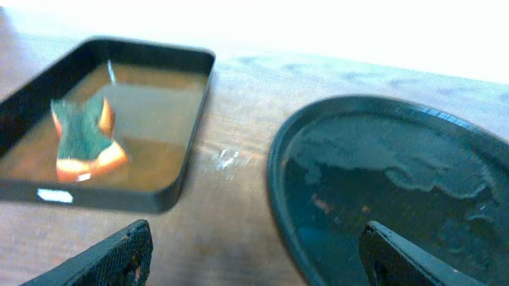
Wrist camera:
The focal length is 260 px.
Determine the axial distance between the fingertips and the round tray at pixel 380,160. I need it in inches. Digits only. 8
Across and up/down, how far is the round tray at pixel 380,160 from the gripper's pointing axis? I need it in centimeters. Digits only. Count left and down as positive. [-15, 9]
